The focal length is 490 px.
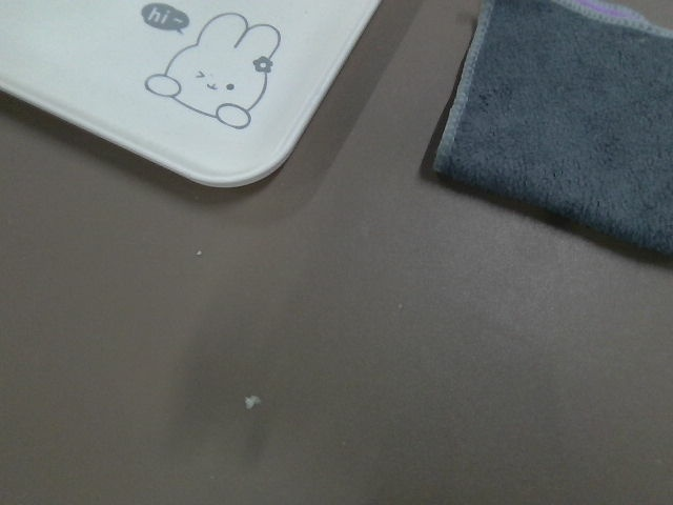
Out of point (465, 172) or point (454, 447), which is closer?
point (454, 447)

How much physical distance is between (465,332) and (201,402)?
0.373 ft

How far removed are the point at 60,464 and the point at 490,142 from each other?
0.225 metres

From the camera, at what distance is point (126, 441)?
195 millimetres

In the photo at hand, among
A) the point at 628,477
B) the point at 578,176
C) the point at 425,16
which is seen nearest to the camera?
the point at 628,477

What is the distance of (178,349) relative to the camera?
0.207 m

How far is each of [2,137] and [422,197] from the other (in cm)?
21.0

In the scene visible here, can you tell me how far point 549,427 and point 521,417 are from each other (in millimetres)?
12

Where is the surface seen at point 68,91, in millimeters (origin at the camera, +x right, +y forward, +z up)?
(-138, 249, 82)

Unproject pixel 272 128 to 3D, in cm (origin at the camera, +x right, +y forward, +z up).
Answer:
(-3.2, 23.9, 6.0)

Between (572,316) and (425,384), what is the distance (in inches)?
2.77

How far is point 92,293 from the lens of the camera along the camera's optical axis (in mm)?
215

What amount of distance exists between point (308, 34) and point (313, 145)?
2.65 inches

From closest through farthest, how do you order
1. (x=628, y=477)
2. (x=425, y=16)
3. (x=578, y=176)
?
1. (x=628, y=477)
2. (x=578, y=176)
3. (x=425, y=16)

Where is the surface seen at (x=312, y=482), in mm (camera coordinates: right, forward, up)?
(-10, 189, -90)

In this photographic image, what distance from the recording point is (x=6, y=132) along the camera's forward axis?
0.243m

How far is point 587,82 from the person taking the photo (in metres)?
0.235

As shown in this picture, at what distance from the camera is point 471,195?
228 millimetres

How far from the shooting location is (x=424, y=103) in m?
0.244

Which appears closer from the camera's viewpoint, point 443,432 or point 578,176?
point 443,432

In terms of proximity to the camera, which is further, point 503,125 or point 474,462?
point 503,125

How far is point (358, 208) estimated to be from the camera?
0.226 meters

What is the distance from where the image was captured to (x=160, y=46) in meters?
0.257
